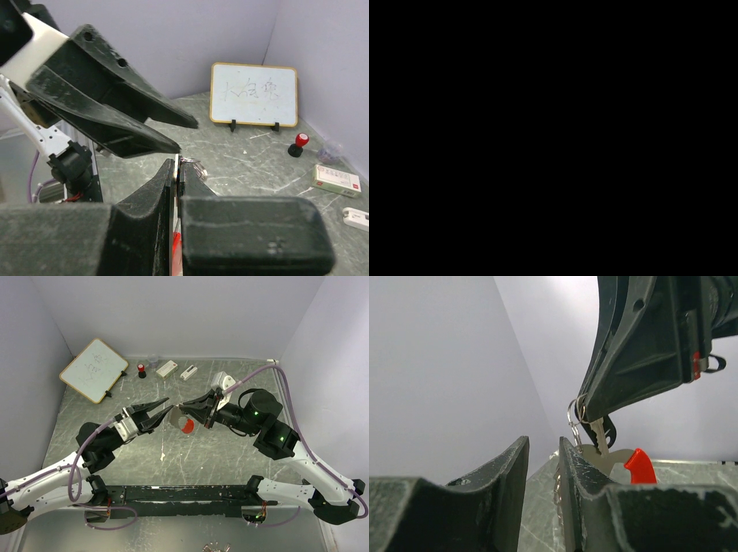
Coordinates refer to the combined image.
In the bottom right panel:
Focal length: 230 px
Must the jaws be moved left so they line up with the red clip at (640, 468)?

Nope.

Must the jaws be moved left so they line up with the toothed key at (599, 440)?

Nope.

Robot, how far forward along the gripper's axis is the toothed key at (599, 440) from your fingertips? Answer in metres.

0.010 m.

